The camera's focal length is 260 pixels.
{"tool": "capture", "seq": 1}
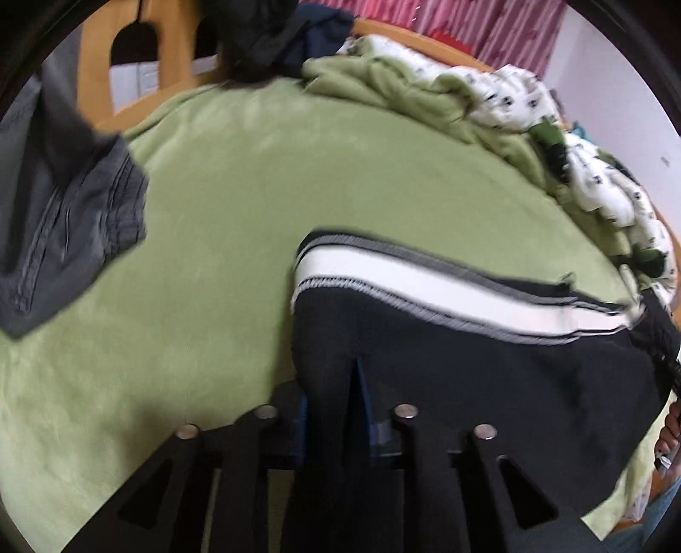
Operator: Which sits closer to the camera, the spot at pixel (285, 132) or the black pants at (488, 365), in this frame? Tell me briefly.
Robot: Should be the black pants at (488, 365).
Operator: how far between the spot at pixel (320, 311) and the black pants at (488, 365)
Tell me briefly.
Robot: 5.1 in
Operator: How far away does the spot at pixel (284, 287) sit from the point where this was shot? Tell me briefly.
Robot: Approximately 7.3 in.
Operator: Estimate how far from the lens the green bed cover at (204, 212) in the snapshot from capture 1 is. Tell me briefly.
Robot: 8.3 in or so.
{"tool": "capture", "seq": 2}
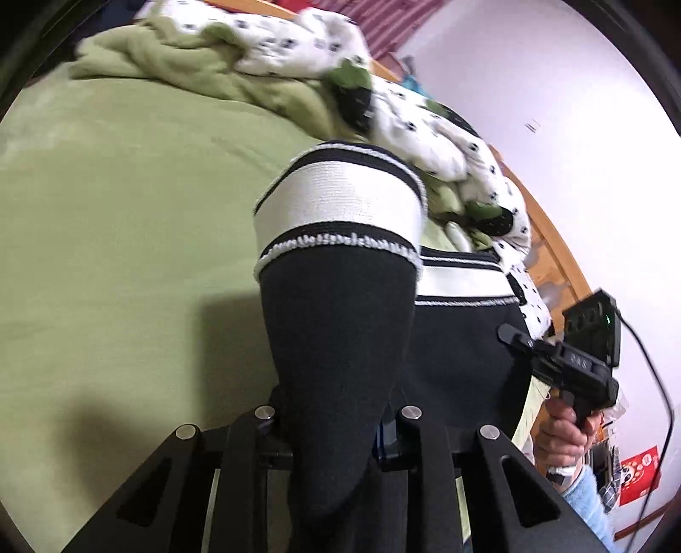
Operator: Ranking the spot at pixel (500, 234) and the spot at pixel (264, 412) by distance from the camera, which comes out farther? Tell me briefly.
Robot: I think the spot at pixel (500, 234).
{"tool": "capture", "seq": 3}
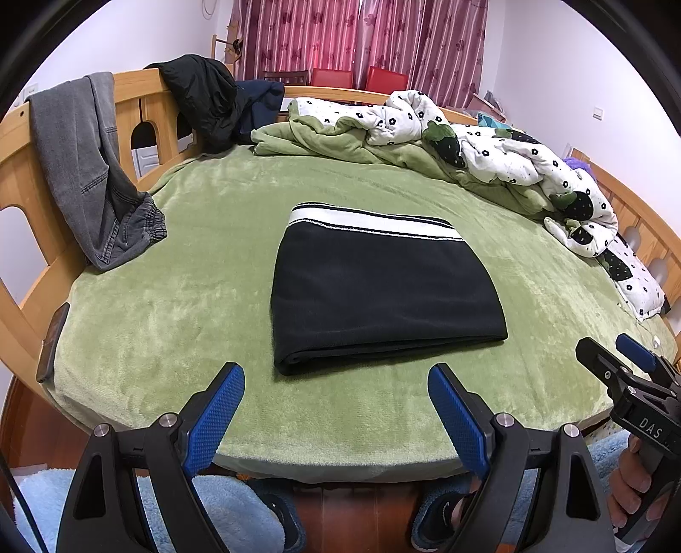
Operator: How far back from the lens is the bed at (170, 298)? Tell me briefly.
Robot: Approximately 13.1 in.
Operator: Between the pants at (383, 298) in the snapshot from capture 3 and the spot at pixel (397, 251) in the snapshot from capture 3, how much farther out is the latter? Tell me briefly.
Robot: 2.7 in behind.
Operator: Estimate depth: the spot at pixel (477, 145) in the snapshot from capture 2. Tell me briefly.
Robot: The camera is 21.3 in from the spot at pixel (477, 145) in the snapshot from capture 2.
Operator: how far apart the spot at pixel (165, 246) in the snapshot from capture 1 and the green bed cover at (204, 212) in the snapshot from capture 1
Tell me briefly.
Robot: approx 2.0 in
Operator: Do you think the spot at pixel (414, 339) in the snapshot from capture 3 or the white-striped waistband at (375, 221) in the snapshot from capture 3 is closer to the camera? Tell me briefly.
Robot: Going with the spot at pixel (414, 339) in the snapshot from capture 3.
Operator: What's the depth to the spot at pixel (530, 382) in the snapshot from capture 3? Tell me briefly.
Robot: Close to 11.5 in.
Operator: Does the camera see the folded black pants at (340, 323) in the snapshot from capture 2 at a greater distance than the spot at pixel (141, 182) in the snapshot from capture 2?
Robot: no
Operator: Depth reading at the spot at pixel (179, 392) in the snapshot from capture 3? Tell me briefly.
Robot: It's about 9.4 in away.
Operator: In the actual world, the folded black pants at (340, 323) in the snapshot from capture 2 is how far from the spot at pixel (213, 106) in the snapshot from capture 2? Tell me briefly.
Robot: About 20.5 in.
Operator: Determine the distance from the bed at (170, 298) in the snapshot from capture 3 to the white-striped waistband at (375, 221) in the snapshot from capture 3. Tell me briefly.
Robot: ~13.6 in
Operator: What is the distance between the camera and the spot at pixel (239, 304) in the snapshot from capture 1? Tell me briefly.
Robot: Its depth is about 6.7 in.
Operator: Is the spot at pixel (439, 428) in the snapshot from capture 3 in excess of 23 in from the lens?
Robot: no
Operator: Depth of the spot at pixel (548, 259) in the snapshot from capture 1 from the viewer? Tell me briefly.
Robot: Approximately 12.4 in.
